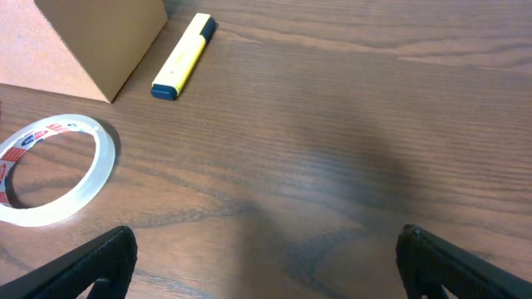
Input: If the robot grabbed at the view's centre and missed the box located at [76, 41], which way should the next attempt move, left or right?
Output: Left
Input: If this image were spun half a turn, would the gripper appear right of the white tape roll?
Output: No
